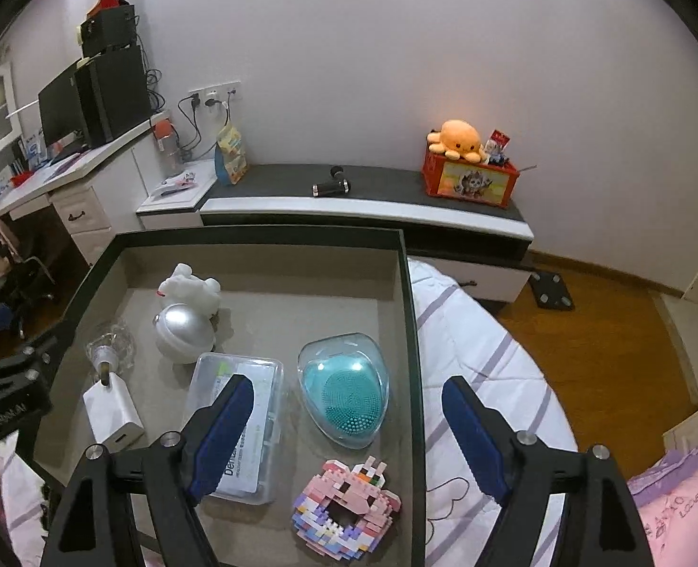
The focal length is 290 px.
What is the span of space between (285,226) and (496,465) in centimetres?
21.4

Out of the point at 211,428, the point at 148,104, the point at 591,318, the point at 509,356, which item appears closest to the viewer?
the point at 211,428

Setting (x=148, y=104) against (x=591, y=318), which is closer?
(x=148, y=104)

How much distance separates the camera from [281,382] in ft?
0.54

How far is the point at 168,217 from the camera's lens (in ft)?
2.98

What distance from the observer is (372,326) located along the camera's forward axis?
229 millimetres

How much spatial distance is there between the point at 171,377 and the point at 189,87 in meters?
1.25

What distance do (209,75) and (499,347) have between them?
1.29 metres

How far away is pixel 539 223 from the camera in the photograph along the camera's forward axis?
1.23 m

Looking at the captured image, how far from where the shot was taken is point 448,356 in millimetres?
210

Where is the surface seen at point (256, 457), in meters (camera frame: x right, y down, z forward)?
(-0.049, 0.091, 0.129)

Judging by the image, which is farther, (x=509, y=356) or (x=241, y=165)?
(x=241, y=165)

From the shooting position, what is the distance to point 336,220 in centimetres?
90.9

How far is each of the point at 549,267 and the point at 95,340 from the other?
1806 mm

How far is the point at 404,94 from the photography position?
91.5cm

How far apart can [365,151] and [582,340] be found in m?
1.30

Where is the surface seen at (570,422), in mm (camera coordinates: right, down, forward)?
(846, 507, 781)

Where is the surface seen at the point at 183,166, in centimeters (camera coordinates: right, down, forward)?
(-72.6, -53.3, 107.9)

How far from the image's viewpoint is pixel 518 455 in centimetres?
6.3

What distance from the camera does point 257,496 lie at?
11.6 centimetres

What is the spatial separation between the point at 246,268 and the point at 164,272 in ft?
0.30

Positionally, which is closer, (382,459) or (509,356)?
(382,459)

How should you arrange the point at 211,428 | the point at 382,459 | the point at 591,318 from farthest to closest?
the point at 591,318
the point at 382,459
the point at 211,428
